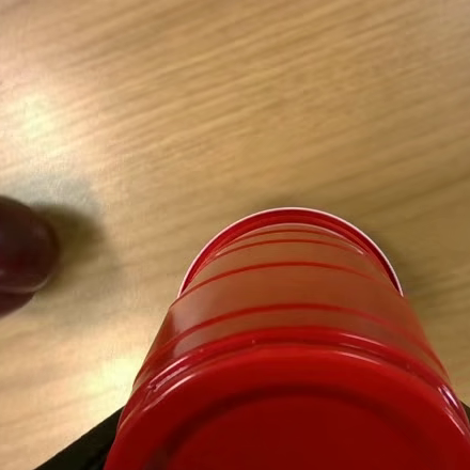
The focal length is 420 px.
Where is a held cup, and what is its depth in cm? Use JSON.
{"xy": [294, 396], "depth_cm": 6.0}
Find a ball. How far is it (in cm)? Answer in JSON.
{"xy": [3, 257], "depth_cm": 15.5}
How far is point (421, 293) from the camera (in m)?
0.18
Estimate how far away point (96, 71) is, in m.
0.19
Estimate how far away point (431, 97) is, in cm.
18.0
